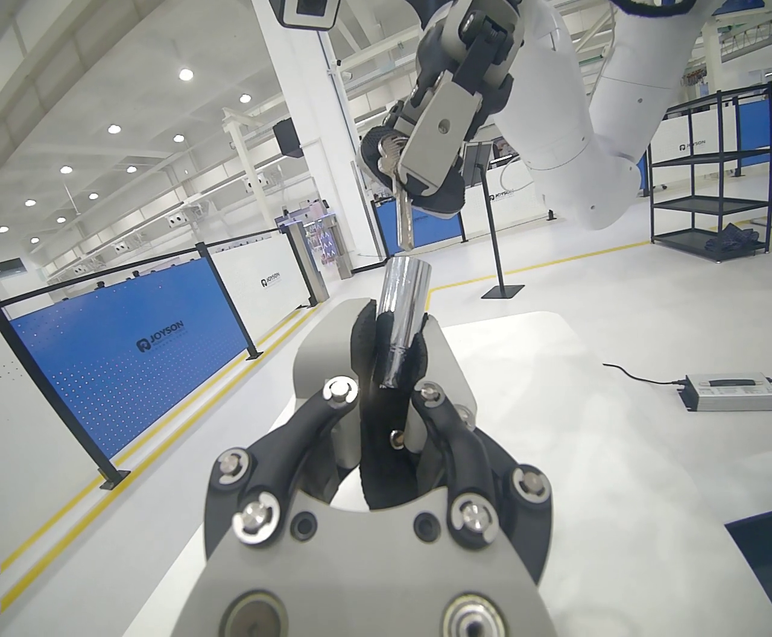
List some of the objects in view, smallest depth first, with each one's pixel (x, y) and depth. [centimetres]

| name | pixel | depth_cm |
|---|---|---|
| blue barrier panel | [120, 356] | 180.2 |
| black sign stand | [502, 291] | 248.0 |
| blue barrier panel | [428, 229] | 514.7 |

